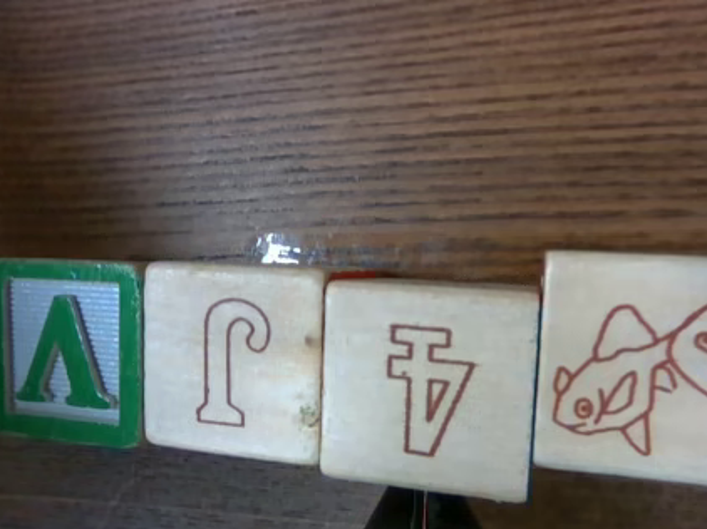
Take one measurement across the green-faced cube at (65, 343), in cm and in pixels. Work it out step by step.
Physical span: about 2.9 cm
Opposite edges: (65, 261), (65, 441)
Apparent span = 441 - 261 = 180 px
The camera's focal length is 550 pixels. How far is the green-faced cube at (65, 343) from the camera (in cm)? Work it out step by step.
Depth = focal length * physical span / apparent span = 550 * 2.9 / 180 = 8.9 cm
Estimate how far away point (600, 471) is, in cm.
7.2
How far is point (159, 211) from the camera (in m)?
0.12
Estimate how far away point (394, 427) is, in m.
0.08
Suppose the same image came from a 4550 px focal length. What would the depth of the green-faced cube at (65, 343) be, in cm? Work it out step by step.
Depth = focal length * physical span / apparent span = 4550 * 2.9 / 180 = 73.3 cm
